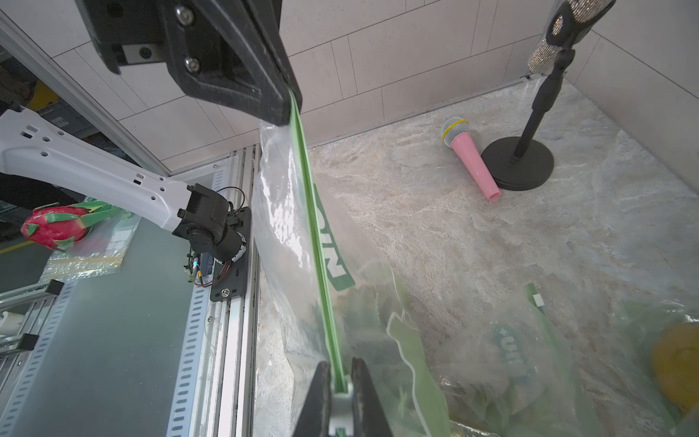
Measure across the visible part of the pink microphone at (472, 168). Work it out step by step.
Physical size ~ 16.8 cm
Edges: (449, 119), (486, 198)
Size in pixels = sqrt((486 - 449)**2 + (198 - 119)**2) = 87 px
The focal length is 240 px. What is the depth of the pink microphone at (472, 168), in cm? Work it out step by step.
Distance = focal length * physical size / size in pixels = 240 * 16.8 / 87 = 46.3 cm
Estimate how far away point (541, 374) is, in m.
0.31
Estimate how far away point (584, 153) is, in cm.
43.6
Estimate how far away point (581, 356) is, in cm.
30.7
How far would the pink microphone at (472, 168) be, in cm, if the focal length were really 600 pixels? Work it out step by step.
Distance = focal length * physical size / size in pixels = 600 * 16.8 / 87 = 115.9 cm
